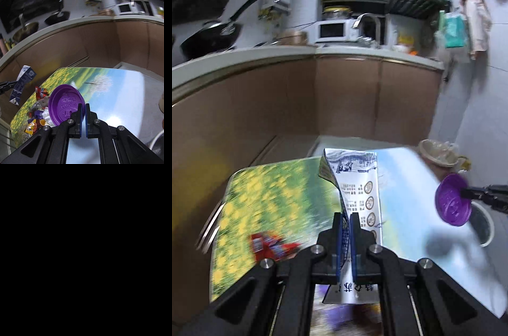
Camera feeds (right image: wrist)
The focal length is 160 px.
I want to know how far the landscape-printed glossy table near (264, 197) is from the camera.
14.2 inches
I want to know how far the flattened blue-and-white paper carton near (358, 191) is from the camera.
5.4 inches
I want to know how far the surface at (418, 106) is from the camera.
40.7 inches
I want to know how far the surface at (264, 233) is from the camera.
9.5 inches
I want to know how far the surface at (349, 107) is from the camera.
45.3 inches
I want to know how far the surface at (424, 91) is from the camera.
37.6 inches
